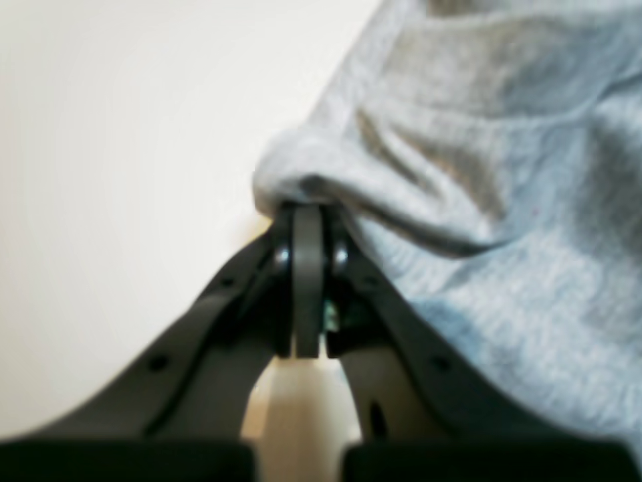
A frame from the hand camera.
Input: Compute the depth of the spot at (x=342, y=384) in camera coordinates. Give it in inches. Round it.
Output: Looks like 6 inches.
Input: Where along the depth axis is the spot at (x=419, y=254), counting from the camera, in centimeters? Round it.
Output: It's about 12 centimeters away.
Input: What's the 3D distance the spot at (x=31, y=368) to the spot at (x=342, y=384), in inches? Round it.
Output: About 7 inches, straight-line.
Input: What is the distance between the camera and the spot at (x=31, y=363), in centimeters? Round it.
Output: 20 centimeters from the camera.
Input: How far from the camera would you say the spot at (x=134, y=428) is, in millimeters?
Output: About 49 millimeters.
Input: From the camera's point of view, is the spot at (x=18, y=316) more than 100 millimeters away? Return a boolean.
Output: true
